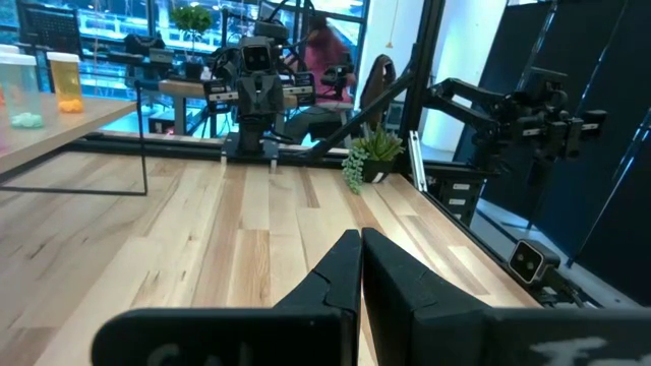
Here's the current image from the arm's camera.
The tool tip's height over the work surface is 0.188 m.
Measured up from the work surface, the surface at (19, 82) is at 0.189 m.
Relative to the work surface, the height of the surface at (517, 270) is 0.018 m.
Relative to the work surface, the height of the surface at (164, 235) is 0.000 m.
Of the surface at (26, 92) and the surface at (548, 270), the surface at (548, 270) is lower.
